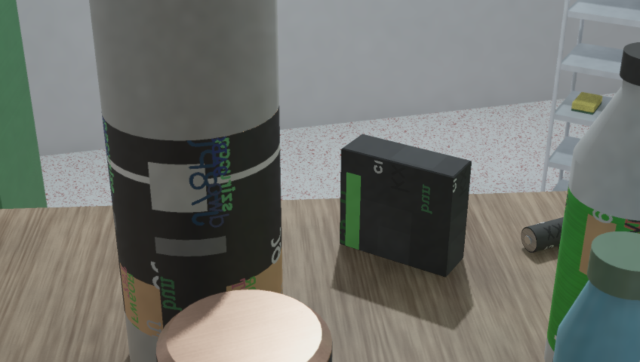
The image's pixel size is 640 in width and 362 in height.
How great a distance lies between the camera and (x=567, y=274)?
0.478 metres

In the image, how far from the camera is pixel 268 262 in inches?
18.53

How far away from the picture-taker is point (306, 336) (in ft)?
1.111

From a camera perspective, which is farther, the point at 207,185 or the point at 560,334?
the point at 207,185

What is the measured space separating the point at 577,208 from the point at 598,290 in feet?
0.360

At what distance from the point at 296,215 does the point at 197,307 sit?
319 mm

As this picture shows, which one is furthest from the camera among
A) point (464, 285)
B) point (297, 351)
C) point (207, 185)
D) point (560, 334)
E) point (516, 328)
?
point (464, 285)

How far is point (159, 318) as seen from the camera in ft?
1.526

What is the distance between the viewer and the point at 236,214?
44.2cm

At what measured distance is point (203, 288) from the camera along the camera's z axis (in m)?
0.453

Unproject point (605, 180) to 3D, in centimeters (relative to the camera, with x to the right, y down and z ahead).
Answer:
(13.8, 0.0, 44.0)

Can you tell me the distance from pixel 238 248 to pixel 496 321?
18.8 centimetres

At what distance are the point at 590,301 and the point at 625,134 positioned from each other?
0.111m

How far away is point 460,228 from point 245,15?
0.832ft

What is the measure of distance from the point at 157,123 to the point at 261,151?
54 millimetres

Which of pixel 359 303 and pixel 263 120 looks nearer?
pixel 263 120

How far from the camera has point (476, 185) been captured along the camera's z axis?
2.774 m

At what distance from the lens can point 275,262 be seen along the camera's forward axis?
1.573ft

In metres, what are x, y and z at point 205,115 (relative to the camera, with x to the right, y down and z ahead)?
(-0.052, -0.030, 0.412)

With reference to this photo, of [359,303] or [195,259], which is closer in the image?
[195,259]

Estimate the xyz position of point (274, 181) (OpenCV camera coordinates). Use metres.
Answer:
(-0.023, 0.000, 0.458)

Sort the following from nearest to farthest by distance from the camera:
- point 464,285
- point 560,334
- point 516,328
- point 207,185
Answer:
point 560,334 < point 207,185 < point 516,328 < point 464,285

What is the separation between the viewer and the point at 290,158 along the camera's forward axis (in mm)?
2936
